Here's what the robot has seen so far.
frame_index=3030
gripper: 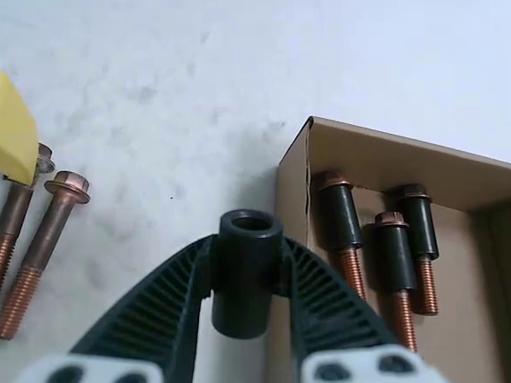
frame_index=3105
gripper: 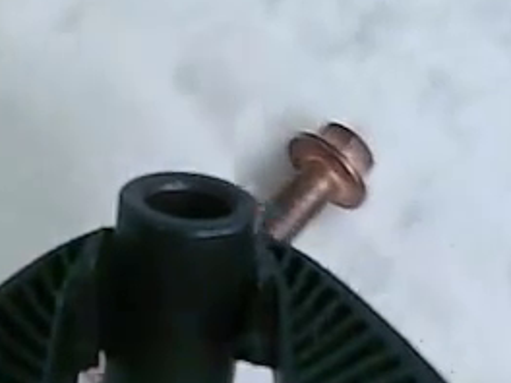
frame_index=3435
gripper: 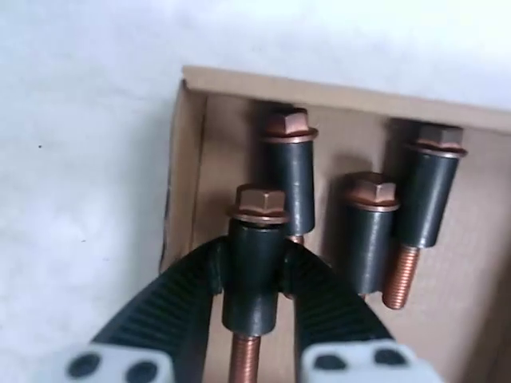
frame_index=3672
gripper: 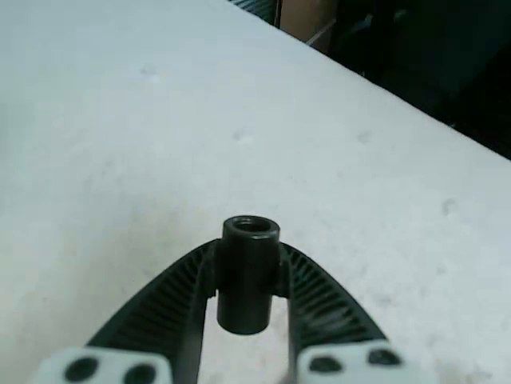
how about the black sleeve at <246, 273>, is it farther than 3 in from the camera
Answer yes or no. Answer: yes
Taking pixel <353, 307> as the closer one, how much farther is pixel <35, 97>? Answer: 10.0 in
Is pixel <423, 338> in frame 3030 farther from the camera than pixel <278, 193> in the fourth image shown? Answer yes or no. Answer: no
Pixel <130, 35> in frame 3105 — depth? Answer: 7.7 in
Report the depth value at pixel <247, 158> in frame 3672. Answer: 13.7 in
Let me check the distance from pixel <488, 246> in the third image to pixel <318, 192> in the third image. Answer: 3.2 in
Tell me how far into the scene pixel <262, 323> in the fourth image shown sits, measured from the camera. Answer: 5.2 in
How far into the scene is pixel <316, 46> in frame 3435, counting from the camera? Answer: 5.3 in
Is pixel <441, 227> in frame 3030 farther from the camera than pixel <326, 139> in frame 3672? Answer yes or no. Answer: no
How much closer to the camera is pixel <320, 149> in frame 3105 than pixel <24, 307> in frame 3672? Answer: 2.1 in
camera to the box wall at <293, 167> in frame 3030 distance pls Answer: 8.0 in
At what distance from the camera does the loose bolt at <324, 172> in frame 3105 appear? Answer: 7.4 in
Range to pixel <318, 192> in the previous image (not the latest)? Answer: 6.1 in
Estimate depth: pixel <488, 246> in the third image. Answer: 6.4 in
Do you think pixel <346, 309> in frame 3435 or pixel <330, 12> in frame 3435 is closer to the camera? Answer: pixel <346, 309> in frame 3435
